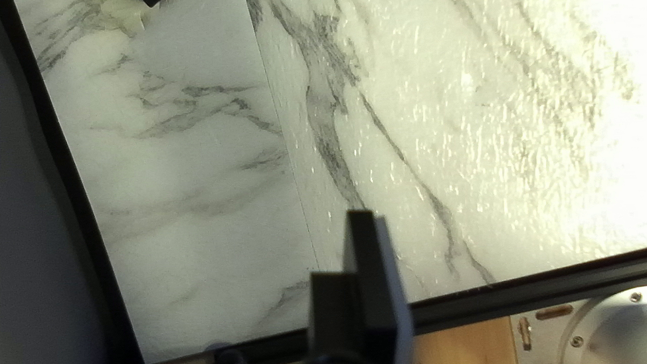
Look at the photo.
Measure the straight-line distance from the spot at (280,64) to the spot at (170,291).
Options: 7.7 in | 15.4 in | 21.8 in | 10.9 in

7.7 in

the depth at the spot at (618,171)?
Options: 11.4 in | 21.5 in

21.5 in

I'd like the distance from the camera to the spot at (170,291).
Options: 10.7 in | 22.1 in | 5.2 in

22.1 in

